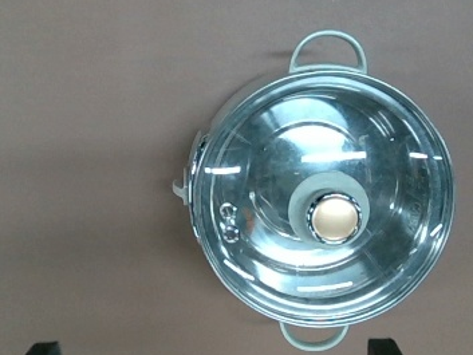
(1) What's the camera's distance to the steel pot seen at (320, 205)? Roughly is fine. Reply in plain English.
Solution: 411 millimeters.
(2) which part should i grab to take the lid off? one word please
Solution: knob
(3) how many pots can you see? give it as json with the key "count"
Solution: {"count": 1}
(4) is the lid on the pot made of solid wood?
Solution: no, it's see-through, like glass
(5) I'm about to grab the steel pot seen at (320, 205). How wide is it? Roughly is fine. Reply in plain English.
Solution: Best guess: 244 millimeters.
